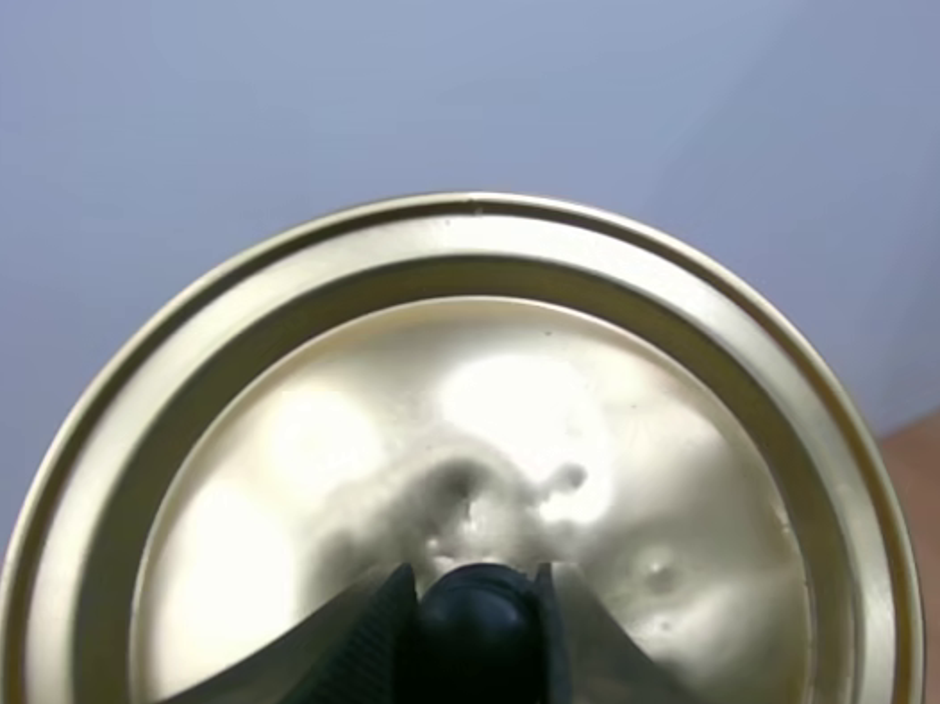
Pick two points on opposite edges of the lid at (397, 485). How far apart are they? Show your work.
Actual span ≈ 18.2 cm
Endpoints: (49, 454), (905, 532)
Span in the image = √((905 − 49)² + (532 − 454)²) = 860 px
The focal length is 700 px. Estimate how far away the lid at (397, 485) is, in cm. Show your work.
Distance from the camera = focal length × actual span ÷ span in the image = 700 × 18.2 ÷ 860 = 14.8 cm
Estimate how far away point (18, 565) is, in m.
0.137
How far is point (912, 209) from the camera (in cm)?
57.4
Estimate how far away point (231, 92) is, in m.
0.322
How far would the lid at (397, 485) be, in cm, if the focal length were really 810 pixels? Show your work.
Distance from the camera = focal length × actual span ÷ span in the image = 810 × 18.2 ÷ 860 = 17.1 cm
